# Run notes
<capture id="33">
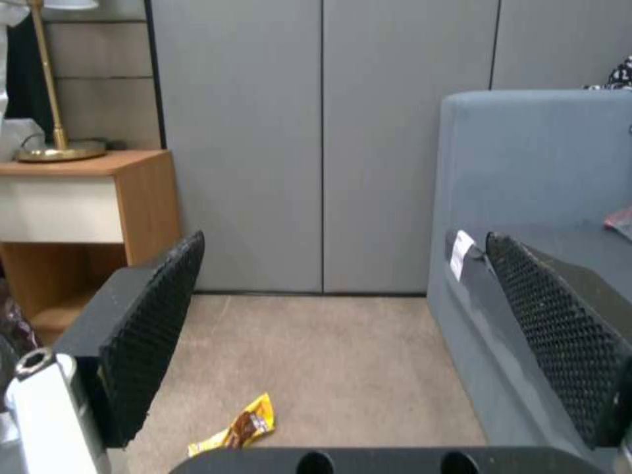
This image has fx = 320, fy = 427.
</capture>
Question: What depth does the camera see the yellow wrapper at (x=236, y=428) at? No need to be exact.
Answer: Maybe 72 centimeters.

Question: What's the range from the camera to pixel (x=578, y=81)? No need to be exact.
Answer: Approximately 97 centimeters.

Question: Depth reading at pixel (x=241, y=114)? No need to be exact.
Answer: That's 109 centimeters.

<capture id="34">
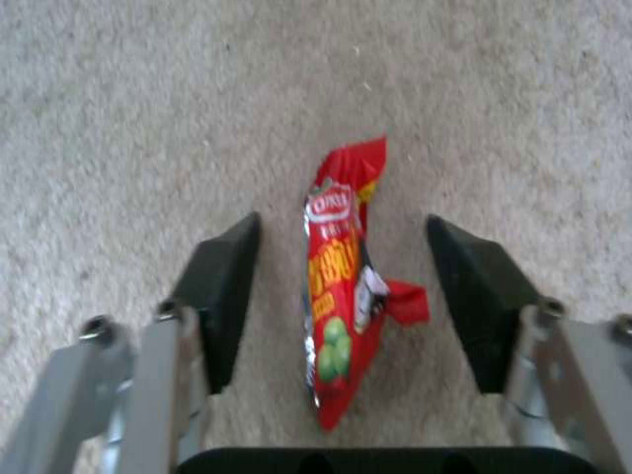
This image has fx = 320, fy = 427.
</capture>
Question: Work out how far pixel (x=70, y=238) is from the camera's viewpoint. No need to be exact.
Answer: That's 12 centimeters.

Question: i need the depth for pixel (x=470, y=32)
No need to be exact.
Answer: Its depth is about 14 centimeters.

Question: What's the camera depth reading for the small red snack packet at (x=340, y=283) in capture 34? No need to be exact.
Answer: 10 centimeters.

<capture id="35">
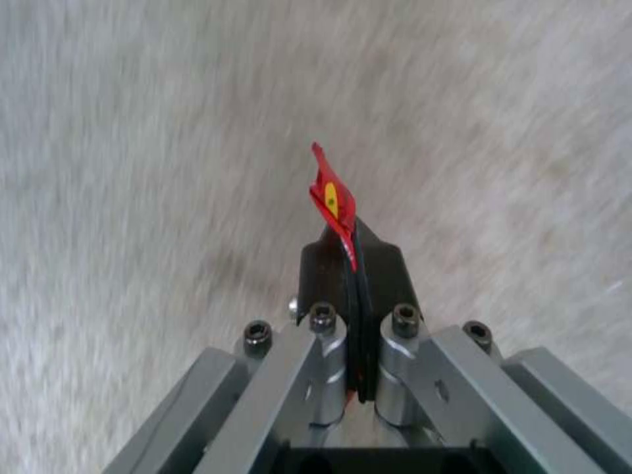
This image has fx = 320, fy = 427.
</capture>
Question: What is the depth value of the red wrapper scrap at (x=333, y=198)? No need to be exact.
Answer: Depth: 13 centimeters.

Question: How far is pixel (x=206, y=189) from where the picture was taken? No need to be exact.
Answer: 16 centimeters from the camera.

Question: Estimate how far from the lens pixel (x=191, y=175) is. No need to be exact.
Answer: Pixel (x=191, y=175) sits about 17 centimeters away.

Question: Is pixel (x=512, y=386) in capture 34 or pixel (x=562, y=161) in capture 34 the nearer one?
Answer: Pixel (x=512, y=386) in capture 34 sits closer.

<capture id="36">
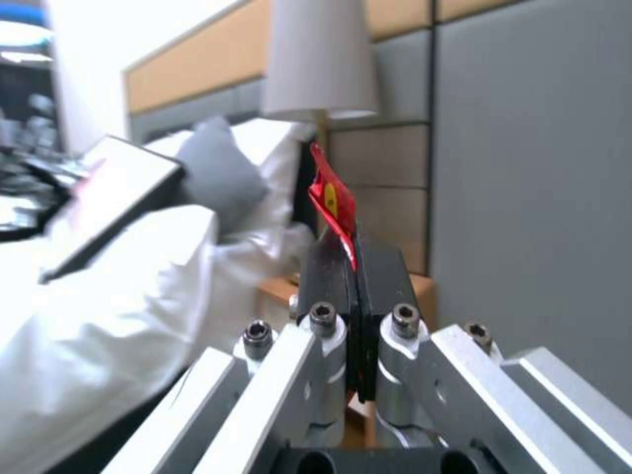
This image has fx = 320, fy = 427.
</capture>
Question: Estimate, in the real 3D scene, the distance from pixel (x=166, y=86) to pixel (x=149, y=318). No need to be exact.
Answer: My estimate is 141 centimeters.

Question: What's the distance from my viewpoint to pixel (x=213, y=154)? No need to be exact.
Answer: Looks like 93 centimeters.

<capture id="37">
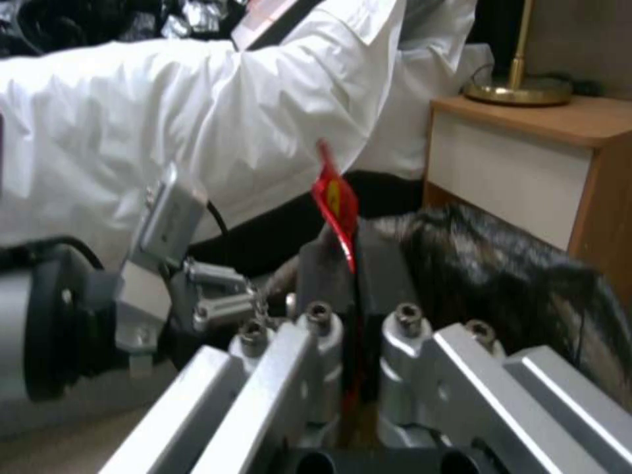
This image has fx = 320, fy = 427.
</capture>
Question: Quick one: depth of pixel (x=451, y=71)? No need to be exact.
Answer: It's 77 centimeters away.

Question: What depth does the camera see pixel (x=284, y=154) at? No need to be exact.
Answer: Estimated at 63 centimeters.

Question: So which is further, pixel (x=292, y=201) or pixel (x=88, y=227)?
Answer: pixel (x=292, y=201)

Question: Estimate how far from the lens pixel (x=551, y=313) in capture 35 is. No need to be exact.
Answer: Around 16 centimeters.

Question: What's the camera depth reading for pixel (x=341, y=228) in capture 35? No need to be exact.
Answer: The depth is 13 centimeters.

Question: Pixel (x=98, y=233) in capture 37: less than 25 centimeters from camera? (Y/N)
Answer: N

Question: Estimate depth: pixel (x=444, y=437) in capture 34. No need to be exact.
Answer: About 11 centimeters from the camera.

